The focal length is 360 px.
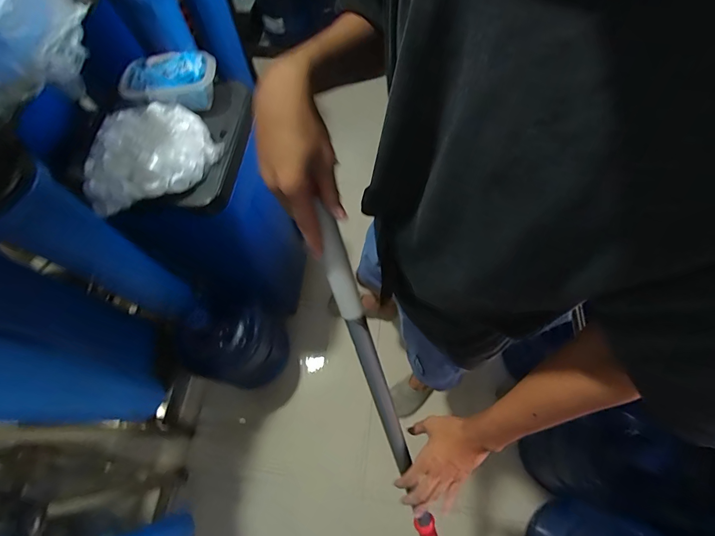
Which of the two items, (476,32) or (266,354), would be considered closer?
(476,32)

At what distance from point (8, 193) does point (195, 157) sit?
27.1 cm

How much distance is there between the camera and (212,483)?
118.4cm

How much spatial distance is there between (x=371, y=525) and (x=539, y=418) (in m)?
0.898

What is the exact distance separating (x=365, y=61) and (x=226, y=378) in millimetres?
816

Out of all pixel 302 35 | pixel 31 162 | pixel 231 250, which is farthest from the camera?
pixel 302 35

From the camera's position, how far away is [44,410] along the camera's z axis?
0.655 meters

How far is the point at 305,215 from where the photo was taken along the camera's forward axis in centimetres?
33.2

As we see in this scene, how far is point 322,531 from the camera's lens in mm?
1039

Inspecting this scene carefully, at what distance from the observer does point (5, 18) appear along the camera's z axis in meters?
0.414

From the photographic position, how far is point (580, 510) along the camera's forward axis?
2.898 ft

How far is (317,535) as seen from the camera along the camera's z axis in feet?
3.383

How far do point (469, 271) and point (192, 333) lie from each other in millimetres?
780

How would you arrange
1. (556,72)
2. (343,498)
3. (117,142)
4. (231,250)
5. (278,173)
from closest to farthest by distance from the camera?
(556,72), (278,173), (117,142), (231,250), (343,498)

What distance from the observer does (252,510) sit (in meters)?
1.047

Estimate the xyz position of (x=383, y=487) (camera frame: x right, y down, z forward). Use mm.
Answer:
(78, 674, 1111)

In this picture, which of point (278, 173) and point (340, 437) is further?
point (340, 437)

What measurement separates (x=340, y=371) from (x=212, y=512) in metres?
0.590

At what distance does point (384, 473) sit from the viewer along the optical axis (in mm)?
1133

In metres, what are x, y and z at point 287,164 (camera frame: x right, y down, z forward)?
(-0.060, -0.088, 0.307)

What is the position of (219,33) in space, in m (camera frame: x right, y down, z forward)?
(-0.356, -0.604, 0.929)

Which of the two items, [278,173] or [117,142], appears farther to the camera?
[117,142]

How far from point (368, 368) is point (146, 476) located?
1070mm
